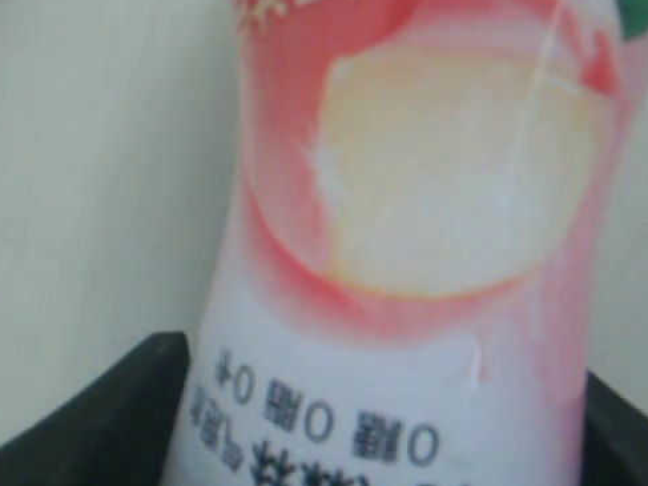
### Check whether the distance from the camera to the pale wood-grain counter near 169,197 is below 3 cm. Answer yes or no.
I'd need a view that shows the pale wood-grain counter, and this one doesn't.

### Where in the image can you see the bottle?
421,213

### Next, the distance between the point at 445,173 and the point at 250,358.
3.1 cm

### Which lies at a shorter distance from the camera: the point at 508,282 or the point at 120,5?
The point at 508,282

